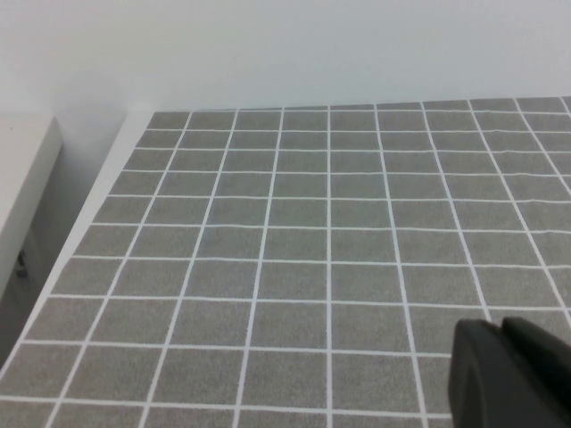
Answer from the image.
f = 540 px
Ranking pixel <232, 226> and the pale ledge at <22, 178> by depth, the farther comes out as the pale ledge at <22, 178>.
Looking through the camera, pixel <460, 78> is about 22 inches away.
In this image, the depth of pixel <254, 323> is roughly 14 inches.
